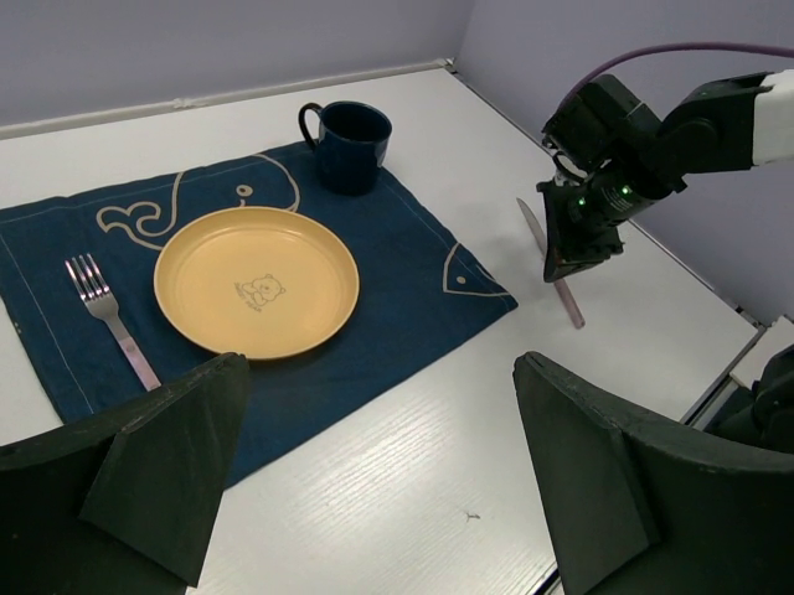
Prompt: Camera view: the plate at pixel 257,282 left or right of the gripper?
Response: Left.

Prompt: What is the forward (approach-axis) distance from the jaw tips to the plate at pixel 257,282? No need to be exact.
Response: 26 cm.

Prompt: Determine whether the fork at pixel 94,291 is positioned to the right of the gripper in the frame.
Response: No.

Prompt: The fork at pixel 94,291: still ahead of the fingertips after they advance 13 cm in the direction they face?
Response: Yes.

